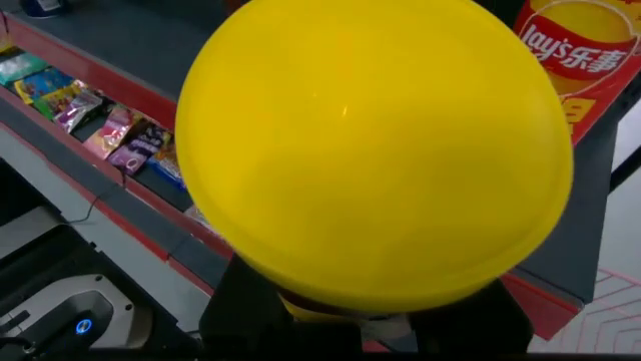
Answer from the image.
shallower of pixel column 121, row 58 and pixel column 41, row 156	Pixel column 121, row 58
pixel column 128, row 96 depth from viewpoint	429 millimetres
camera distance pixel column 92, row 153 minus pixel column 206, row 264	-197 millimetres
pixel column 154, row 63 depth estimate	443 millimetres
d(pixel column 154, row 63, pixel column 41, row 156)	1440 millimetres
